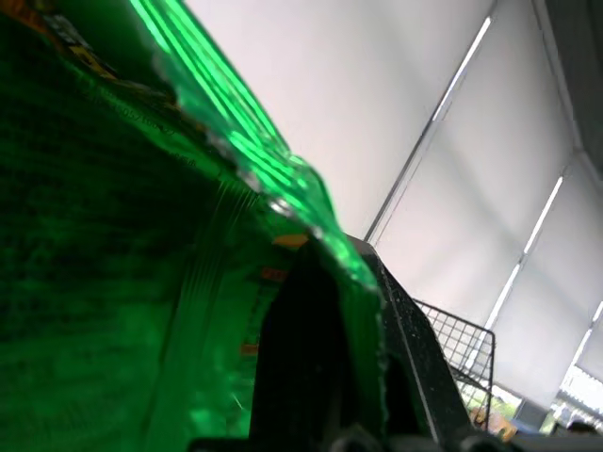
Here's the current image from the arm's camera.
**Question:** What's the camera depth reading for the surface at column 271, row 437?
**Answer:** 6.2 centimetres.

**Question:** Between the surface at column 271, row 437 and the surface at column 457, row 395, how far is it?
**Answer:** 3.5 centimetres.

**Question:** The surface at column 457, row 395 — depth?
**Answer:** 6.9 centimetres.

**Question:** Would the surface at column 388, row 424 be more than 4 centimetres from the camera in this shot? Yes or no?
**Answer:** Yes.

